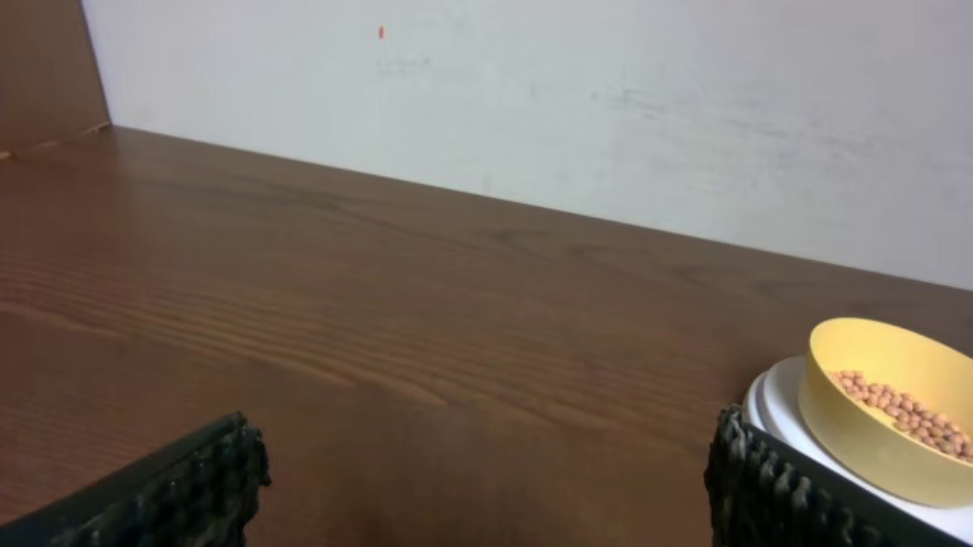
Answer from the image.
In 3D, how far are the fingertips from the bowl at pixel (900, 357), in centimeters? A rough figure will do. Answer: 35
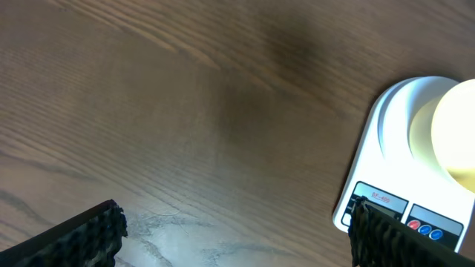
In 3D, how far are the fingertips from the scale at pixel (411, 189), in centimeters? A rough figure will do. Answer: 28
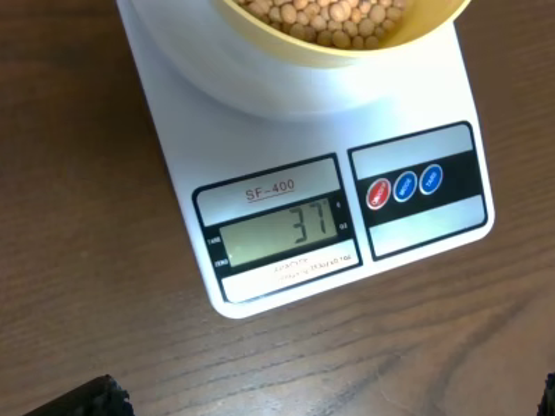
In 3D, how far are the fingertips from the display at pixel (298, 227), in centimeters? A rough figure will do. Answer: 12
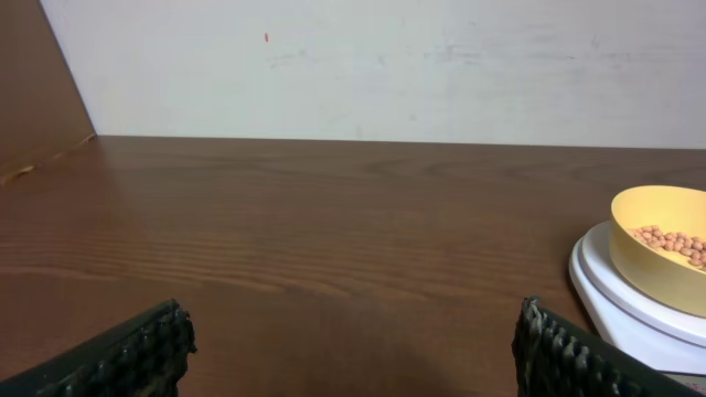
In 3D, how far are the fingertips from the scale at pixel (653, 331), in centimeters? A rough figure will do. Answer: 27
